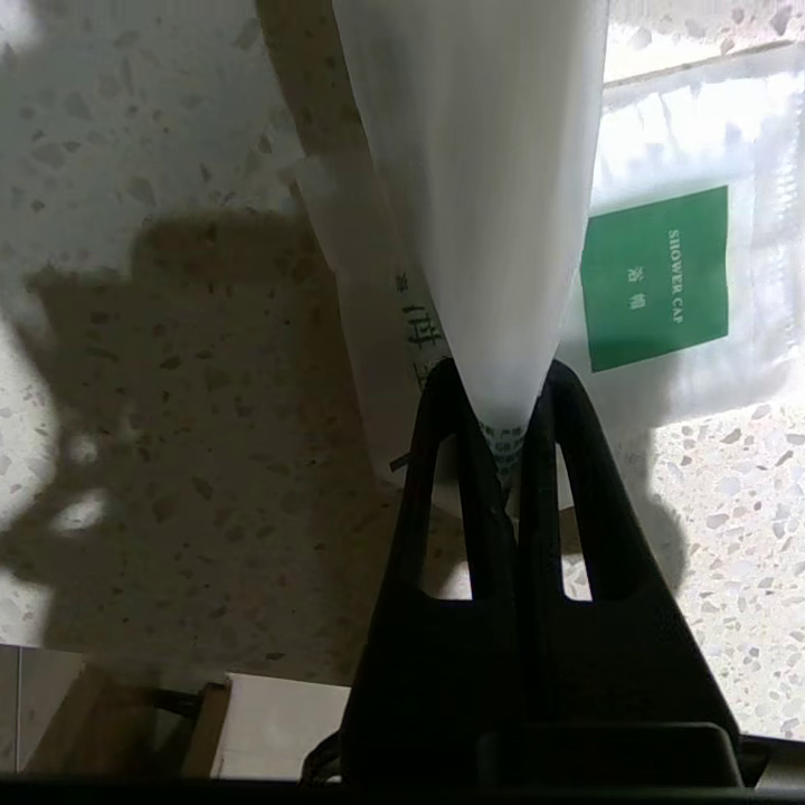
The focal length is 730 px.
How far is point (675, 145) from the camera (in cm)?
13.2
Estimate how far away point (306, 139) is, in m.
0.13
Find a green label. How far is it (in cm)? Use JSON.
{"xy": [655, 244], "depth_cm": 13.7}
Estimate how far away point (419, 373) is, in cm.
14.1
